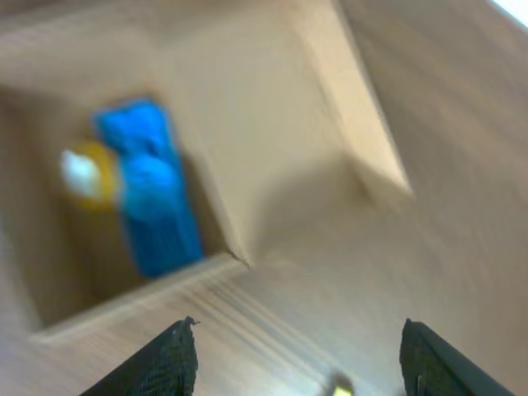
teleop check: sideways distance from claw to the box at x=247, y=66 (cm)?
left: 4.9
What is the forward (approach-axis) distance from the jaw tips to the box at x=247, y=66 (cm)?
27.7
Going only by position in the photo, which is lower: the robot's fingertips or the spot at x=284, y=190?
the robot's fingertips
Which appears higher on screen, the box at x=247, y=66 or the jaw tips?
the box at x=247, y=66
